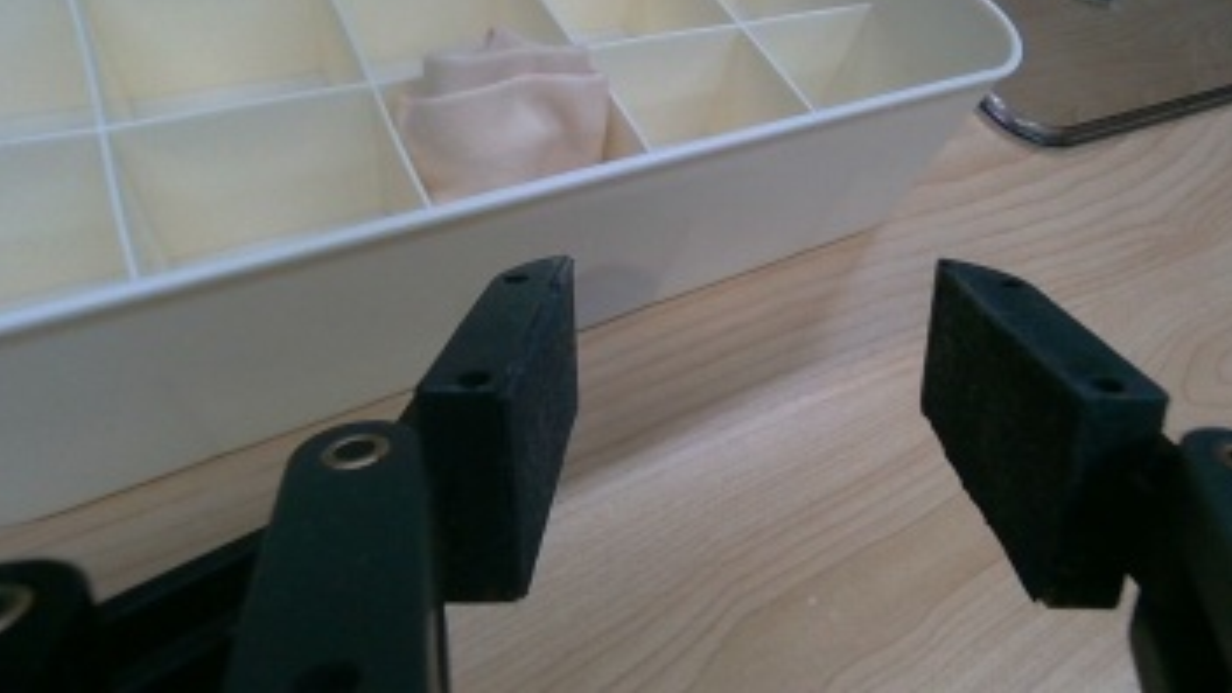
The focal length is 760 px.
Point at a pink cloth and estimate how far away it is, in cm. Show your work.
Pixel: (502, 113)
Edges: (400, 133), (604, 82)
Size in the image = √((604 - 400)² + (133 - 82)²) = 210 px
Physical size ≈ 5.3 cm
Depth = focal length × physical size / size in the image = 760 × 5.3 / 210 = 19.2 cm
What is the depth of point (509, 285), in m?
0.093
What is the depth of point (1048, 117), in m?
0.343
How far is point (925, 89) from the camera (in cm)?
19.5
